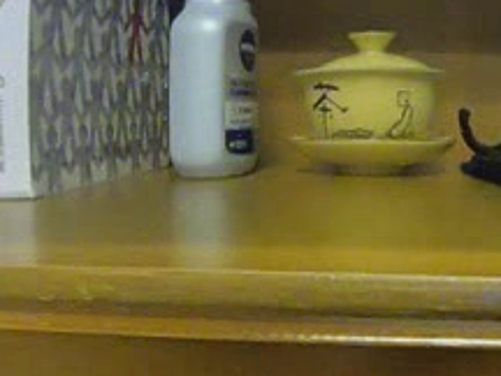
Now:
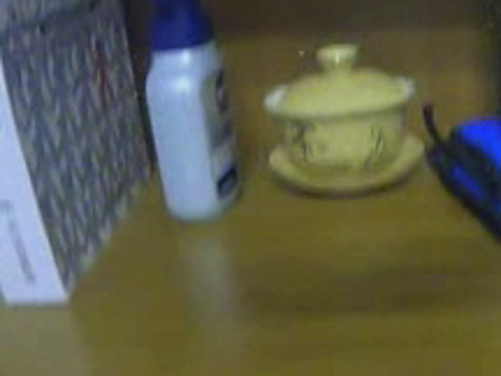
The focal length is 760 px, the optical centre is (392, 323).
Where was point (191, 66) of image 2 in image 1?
[221, 10]
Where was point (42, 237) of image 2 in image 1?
[25, 121]
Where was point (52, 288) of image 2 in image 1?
[20, 181]
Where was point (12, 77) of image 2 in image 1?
out of view
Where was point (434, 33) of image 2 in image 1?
[479, 58]
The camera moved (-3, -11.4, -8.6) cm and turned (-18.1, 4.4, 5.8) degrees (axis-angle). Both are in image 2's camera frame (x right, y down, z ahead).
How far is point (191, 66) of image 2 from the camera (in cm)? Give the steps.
Same point in image 1: (221, 10)
Lens distortion: too large to triangulate
Depth by eye ≈ 34.3 cm
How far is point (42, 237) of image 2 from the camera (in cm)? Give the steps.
Same point in image 1: (25, 121)
Lens distortion: too large to triangulate
Depth by eye ≈ 31.0 cm
